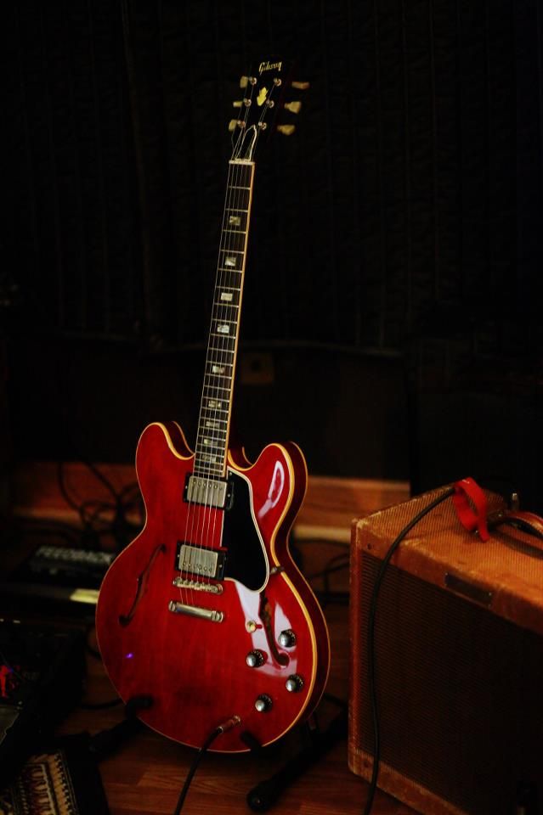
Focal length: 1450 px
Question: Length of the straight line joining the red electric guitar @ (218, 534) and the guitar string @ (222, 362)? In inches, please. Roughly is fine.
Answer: 10 in

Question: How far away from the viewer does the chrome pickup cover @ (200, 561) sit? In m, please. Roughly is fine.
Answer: 2.15 m

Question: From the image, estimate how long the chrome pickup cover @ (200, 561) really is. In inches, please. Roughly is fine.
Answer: 3 in

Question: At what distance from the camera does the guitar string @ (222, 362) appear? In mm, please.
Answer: 2171 mm

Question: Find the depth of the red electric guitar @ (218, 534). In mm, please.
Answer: 2137 mm

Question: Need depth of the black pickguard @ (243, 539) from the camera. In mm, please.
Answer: 2120 mm

